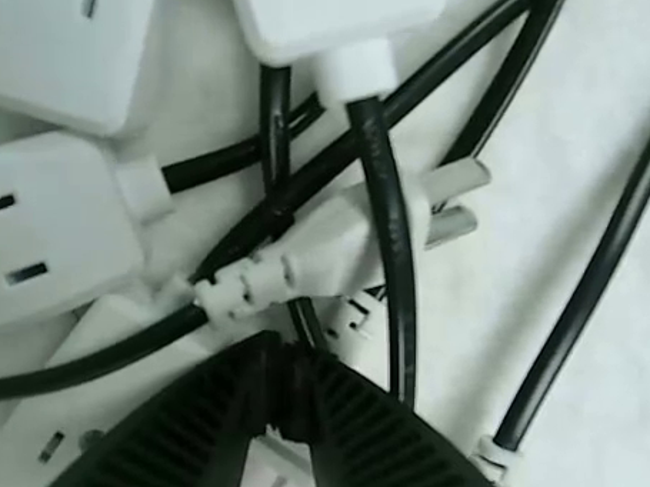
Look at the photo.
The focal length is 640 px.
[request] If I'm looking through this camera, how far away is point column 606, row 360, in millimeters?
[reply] about 137 millimeters
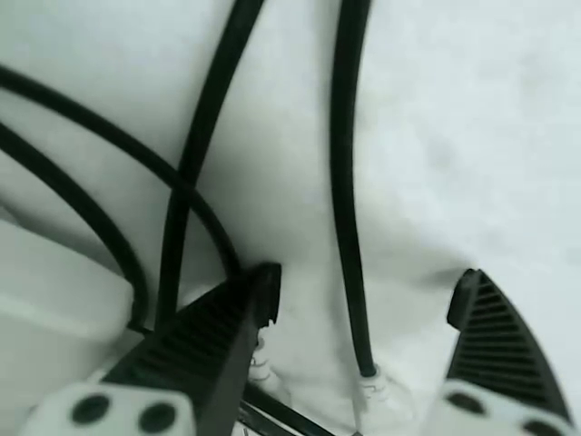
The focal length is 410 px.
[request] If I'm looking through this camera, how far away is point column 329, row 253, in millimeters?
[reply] about 123 millimeters
